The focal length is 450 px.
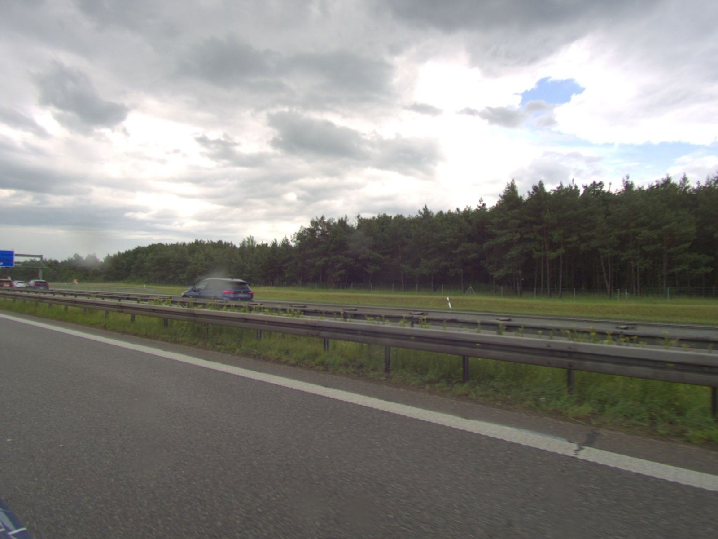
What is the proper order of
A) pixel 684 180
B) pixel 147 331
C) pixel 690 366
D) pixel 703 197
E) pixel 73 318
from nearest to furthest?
pixel 690 366 → pixel 147 331 → pixel 73 318 → pixel 703 197 → pixel 684 180

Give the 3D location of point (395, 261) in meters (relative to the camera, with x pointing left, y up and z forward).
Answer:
(-4.97, 1.07, 61.94)

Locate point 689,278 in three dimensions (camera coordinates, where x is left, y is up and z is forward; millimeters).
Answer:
(-34900, -895, 49285)

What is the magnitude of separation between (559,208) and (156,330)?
47.6 metres

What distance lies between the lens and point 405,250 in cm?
6073

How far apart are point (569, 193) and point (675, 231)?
34.9ft

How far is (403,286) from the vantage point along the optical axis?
6152 centimetres

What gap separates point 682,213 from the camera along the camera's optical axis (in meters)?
42.5

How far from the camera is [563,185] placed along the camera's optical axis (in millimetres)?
49451

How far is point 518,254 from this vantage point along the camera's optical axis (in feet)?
158

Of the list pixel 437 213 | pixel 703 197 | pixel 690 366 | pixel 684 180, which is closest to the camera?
pixel 690 366

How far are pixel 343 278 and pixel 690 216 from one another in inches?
1661

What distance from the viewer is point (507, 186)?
57.9 meters

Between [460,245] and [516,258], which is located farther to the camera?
[460,245]

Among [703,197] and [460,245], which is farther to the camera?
[460,245]

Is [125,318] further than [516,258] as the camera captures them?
No

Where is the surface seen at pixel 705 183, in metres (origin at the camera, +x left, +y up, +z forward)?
(-34.94, 8.46, 47.03)

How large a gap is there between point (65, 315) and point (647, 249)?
46.4 metres

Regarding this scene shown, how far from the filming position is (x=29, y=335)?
10.7m

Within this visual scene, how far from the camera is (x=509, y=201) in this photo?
178 ft

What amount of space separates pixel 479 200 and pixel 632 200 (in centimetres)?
2281

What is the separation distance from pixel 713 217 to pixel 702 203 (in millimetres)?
4049

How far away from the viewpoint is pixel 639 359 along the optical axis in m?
4.70
